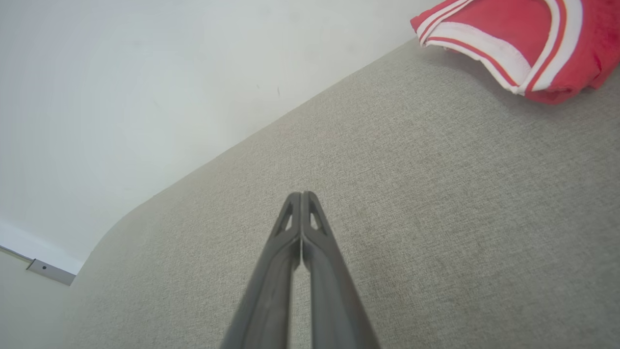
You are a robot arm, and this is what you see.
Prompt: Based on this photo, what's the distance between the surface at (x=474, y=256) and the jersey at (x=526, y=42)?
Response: 15.6cm

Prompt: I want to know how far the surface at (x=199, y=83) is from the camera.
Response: 55.7cm

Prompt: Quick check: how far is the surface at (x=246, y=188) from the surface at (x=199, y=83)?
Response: 38.0cm

